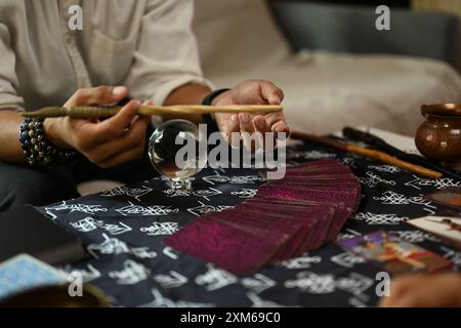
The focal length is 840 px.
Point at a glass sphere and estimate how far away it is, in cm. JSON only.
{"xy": [177, 151], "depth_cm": 101.3}
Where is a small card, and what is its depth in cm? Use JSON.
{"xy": [395, 253], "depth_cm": 83.6}
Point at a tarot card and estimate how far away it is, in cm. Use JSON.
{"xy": [224, 245], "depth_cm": 85.4}
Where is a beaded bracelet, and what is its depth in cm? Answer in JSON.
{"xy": [41, 146], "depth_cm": 100.1}
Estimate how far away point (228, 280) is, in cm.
80.0
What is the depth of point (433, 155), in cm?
106.4
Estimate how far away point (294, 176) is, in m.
1.04
